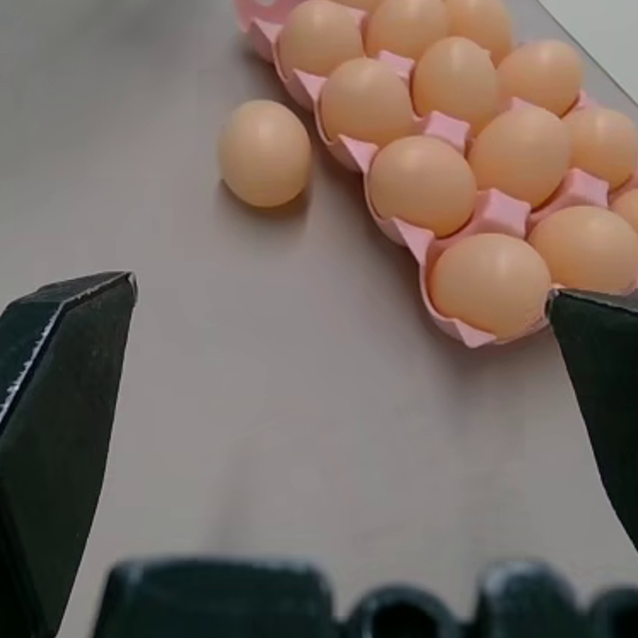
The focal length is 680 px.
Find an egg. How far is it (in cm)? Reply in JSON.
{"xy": [422, 185], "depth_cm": 25.0}
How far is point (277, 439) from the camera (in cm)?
21.1
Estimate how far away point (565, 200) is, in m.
0.272
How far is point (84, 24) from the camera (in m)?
0.343
